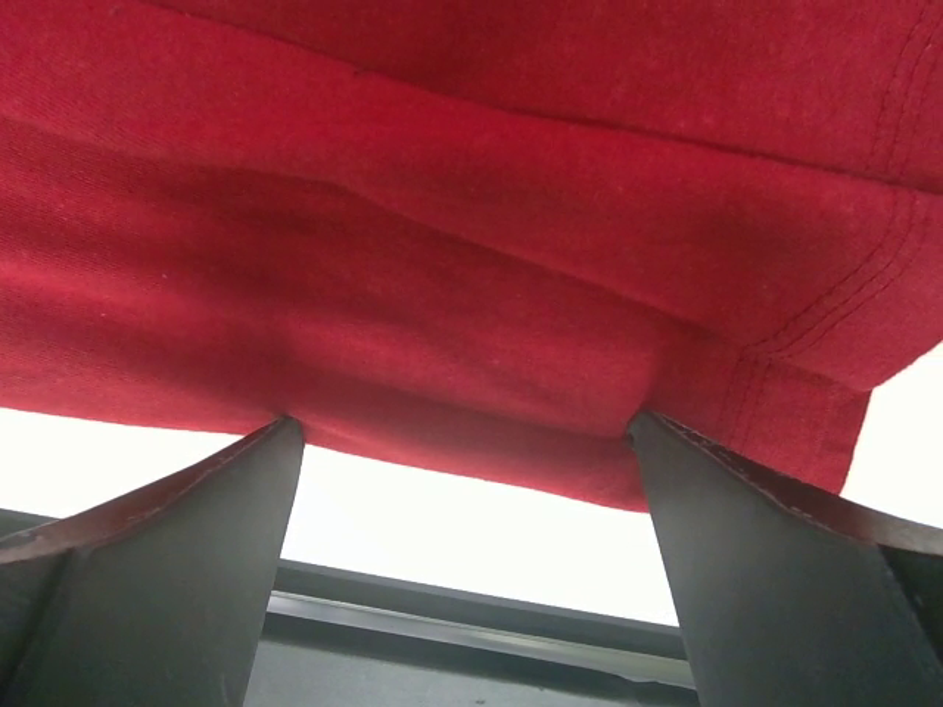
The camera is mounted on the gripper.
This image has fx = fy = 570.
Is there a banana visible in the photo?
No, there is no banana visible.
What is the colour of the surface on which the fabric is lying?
White
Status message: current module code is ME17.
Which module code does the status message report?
ME17
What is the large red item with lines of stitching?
A piece of folded fabric
